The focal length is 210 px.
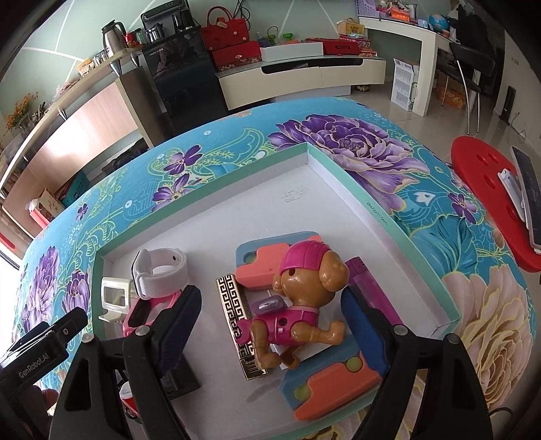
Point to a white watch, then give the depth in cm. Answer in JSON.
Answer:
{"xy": [159, 276], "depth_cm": 13.8}

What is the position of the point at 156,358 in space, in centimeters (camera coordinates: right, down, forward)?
(-4.1, 4.5, 5.6)

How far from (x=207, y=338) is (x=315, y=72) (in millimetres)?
1490

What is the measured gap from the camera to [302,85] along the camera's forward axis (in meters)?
1.109

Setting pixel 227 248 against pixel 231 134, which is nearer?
pixel 227 248

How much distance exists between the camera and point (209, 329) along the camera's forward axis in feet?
0.503

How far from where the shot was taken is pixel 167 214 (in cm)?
20.9

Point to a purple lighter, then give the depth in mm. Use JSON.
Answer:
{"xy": [369, 288], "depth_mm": 140}

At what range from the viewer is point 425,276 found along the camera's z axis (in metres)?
0.125

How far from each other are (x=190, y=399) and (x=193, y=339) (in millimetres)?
56

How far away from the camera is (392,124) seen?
0.276m

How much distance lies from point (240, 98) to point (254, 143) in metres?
1.063

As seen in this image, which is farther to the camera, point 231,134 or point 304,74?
point 304,74

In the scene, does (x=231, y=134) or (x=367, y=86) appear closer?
(x=231, y=134)

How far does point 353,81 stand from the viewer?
3.798 ft

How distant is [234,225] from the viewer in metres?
0.207

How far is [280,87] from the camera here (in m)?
1.080

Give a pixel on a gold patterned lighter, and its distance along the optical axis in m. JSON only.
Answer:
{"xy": [237, 322], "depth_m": 0.134}

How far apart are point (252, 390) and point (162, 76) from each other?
4.192ft

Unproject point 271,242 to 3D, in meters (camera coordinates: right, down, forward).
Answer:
(0.001, 0.008, 0.167)

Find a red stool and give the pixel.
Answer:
[490,190]
